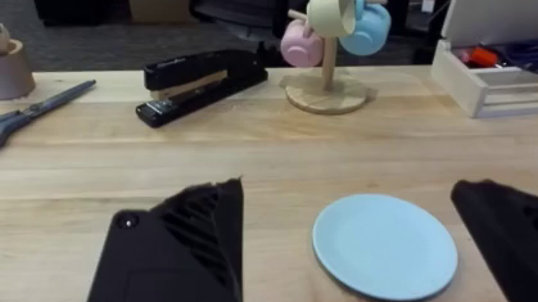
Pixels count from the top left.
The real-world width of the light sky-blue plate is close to 4 inches.
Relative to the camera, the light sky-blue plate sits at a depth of 15 inches.
